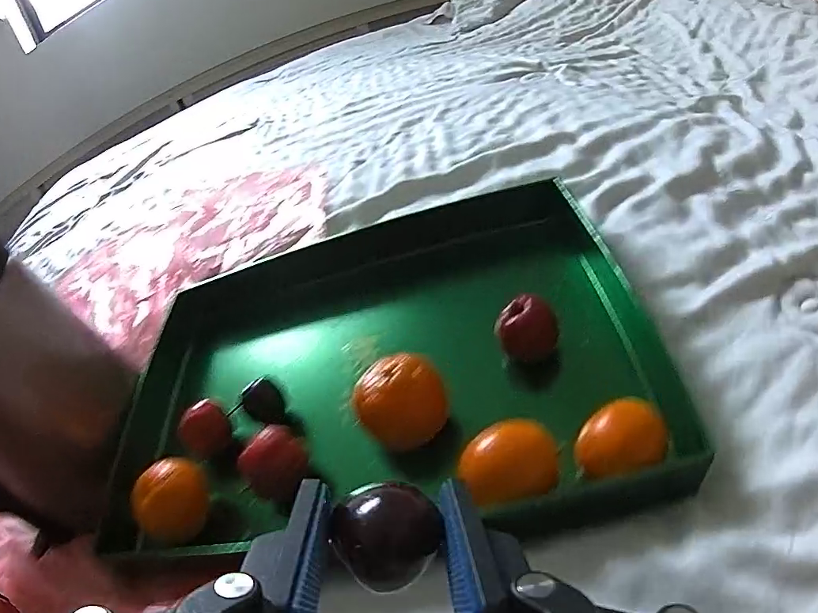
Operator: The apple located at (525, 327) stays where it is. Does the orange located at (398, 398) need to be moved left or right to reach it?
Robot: right
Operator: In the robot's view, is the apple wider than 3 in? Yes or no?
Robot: no
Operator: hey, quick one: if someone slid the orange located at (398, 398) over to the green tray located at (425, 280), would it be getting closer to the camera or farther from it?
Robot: farther
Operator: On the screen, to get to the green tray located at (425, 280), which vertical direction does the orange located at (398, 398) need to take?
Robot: up
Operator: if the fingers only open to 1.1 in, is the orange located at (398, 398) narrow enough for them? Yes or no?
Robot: no
